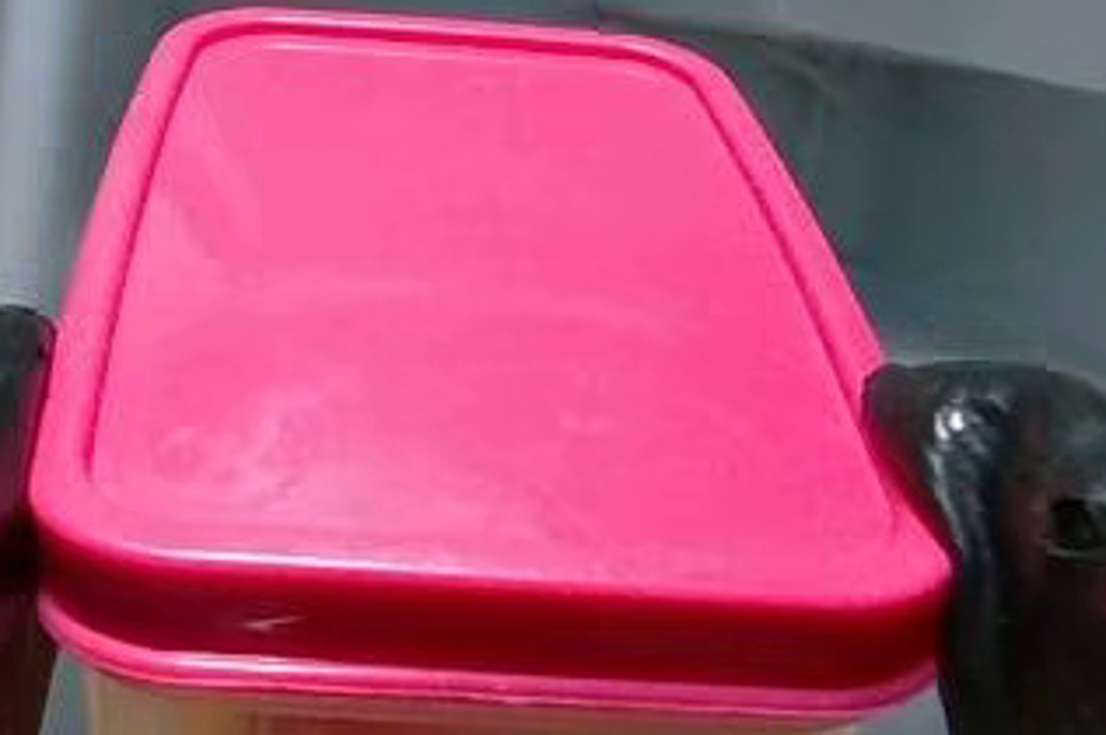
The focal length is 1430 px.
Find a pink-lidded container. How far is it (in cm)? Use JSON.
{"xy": [488, 579], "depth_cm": 7.7}
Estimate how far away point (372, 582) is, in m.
0.08
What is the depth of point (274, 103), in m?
0.13
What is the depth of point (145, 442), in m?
0.08
